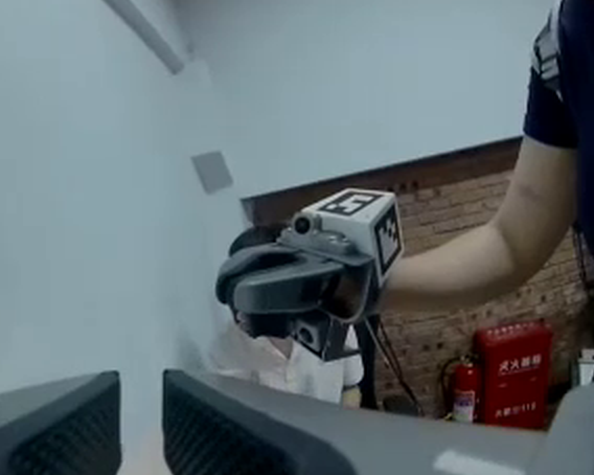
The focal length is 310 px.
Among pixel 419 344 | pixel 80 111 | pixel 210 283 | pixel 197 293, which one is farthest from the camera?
pixel 419 344

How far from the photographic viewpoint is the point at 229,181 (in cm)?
156.0

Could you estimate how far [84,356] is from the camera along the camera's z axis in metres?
0.491

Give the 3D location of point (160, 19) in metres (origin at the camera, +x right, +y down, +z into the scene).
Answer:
(-0.549, -1.043, 1.211)

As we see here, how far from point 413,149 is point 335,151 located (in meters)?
0.396

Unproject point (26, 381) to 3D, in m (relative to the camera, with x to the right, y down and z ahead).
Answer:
(-0.386, 0.242, 0.339)

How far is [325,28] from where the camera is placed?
1695 millimetres

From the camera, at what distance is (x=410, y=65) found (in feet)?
5.594

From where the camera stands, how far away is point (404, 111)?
169.4cm

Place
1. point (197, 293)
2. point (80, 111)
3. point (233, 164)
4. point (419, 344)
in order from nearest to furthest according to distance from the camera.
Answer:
point (80, 111) < point (197, 293) < point (233, 164) < point (419, 344)

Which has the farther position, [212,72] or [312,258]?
[212,72]

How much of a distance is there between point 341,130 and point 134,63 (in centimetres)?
106.9

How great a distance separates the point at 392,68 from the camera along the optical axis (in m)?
1.700

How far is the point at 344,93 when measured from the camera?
1.682 m

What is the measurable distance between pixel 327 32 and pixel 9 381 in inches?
80.46

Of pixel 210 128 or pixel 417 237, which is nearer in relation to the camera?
pixel 210 128

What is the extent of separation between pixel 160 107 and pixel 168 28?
1.840ft

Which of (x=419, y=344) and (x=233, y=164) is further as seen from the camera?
(x=419, y=344)

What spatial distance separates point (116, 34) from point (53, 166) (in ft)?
2.326

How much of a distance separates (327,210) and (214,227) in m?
1.342

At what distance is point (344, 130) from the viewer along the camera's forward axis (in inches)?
65.99

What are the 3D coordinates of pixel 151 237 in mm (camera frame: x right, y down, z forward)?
(-423, 3, 877)

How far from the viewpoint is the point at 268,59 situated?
167.3cm
